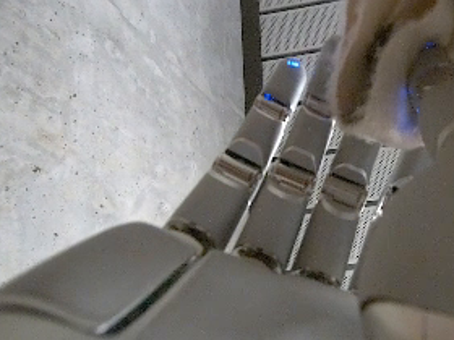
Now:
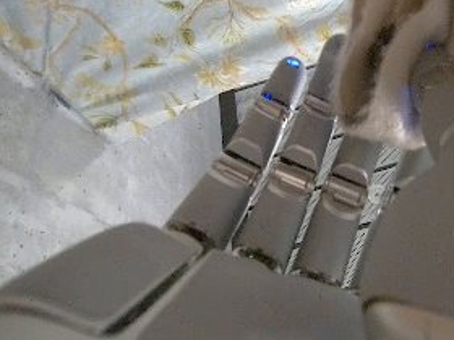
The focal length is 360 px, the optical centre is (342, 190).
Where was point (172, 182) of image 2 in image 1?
[190, 8]
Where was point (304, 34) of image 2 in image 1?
out of view
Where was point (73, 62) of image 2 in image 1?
out of view
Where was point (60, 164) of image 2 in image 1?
out of view
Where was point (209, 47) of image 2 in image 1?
out of view
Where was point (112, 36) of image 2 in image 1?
out of view
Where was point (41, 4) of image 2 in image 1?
out of view
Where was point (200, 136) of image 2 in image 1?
out of view
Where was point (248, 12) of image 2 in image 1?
out of view
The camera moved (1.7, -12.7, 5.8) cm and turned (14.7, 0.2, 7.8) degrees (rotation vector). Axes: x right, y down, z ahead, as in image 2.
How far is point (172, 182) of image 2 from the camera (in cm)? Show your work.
In image 1: (190, 8)
Lens distortion: small, but non-square pixels can throw off triangulation
Estimated depth ≈ 109.3 cm
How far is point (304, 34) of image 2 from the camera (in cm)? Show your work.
In image 1: out of view, so can't triangulate
Estimated depth ≈ 68.7 cm
